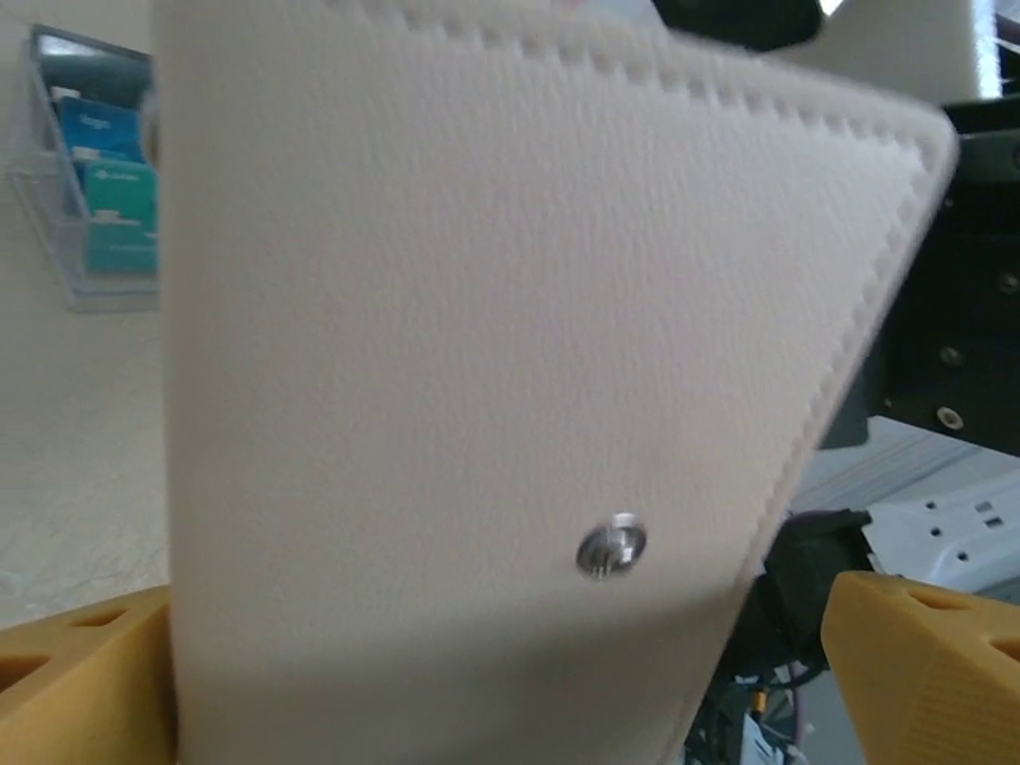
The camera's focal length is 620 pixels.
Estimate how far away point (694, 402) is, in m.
0.067
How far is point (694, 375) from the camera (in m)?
0.065
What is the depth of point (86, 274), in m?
0.313
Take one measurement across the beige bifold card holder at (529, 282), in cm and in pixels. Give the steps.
Physical size ≈ 7.2 cm
Edges: (168, 382), (847, 382)
Size in pixels = 847 - 168 = 679 px
